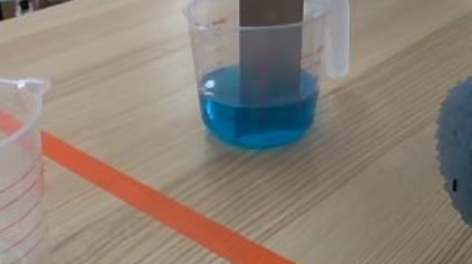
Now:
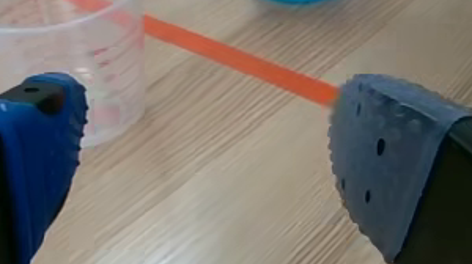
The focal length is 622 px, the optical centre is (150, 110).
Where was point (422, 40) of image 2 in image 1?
[392, 201]
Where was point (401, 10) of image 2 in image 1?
[372, 162]
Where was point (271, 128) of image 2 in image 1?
out of view
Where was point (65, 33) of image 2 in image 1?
out of view
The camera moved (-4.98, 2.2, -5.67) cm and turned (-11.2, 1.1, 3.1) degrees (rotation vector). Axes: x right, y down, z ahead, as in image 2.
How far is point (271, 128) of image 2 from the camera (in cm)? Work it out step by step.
Same point in image 1: out of view, so can't triangulate
Depth by eye ≈ 34.5 cm
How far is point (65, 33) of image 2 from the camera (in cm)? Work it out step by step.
Same point in image 1: out of view, so can't triangulate
Depth by eye ≈ 28.6 cm
